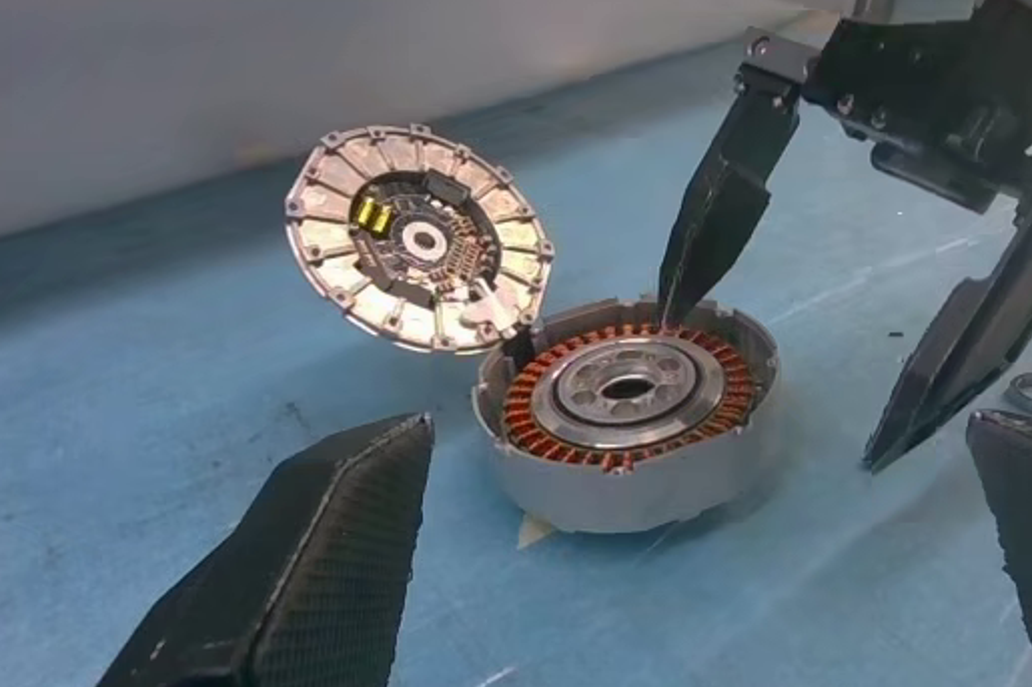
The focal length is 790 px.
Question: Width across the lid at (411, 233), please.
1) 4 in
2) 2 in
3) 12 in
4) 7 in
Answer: 1

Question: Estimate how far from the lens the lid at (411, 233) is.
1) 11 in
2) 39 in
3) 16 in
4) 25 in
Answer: 1

